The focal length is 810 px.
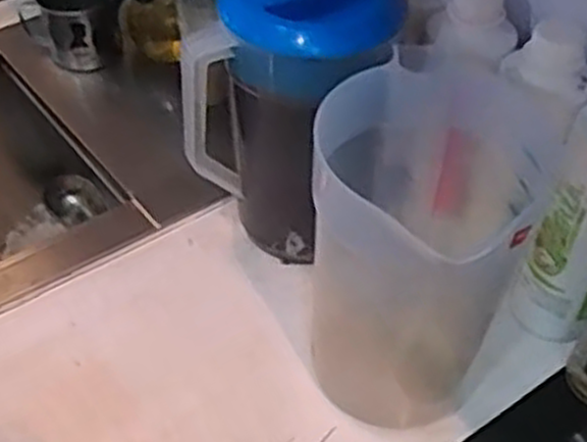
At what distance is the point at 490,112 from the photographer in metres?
0.667

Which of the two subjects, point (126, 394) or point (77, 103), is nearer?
point (126, 394)

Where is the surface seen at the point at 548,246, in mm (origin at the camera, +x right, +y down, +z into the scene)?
(217, 22, 691)

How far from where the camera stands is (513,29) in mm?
718

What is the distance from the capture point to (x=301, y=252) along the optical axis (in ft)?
2.640

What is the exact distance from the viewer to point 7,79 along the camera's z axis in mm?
1069

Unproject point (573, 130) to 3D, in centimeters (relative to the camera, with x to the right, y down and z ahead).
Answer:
(22.1, -7.1, 64.8)

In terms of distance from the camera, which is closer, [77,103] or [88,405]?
[88,405]

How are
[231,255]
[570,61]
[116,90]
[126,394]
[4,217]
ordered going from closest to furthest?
[570,61] < [126,394] < [231,255] < [116,90] < [4,217]

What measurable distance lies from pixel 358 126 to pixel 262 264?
0.794 ft

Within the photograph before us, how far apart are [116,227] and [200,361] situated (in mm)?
182

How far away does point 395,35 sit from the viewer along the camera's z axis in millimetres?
671

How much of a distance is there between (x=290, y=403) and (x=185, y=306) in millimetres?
154

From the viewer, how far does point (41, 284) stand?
797 millimetres

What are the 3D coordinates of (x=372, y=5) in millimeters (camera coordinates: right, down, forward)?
(65, -177, 681)

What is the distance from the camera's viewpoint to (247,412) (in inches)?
27.81

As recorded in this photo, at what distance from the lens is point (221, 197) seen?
0.882m

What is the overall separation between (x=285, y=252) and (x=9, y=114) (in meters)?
0.576

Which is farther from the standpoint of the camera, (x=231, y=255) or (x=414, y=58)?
(x=231, y=255)

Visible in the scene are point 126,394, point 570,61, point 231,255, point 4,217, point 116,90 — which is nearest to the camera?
point 570,61

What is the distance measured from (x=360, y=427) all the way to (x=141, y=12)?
0.607m

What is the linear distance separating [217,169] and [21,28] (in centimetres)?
48.1

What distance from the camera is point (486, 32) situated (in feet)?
2.312
